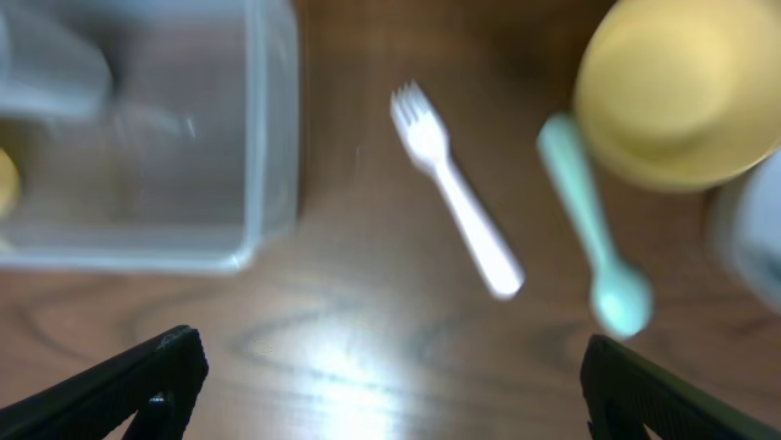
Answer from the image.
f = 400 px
Tell the distance of the fingers tips to the white fork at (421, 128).
[1] 212 millimetres
[2] 138 millimetres
[3] 90 millimetres
1
move needed by the fingertips to reach the yellow bowl at (679, 86), gripper frame
[1] left by 194 millimetres; down by 43 millimetres; forward by 205 millimetres
[2] left by 194 millimetres; up by 43 millimetres; forward by 205 millimetres
[3] right by 194 millimetres; up by 43 millimetres; forward by 205 millimetres
[4] right by 194 millimetres; down by 43 millimetres; forward by 205 millimetres
3
distance from camera to the pale blue-green spoon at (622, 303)?
[1] 487 millimetres
[2] 269 millimetres
2
Tell me the sideways distance I'd have to cover to line up with the pale blue-green spoon.
[1] right by 160 millimetres
[2] left by 160 millimetres
1
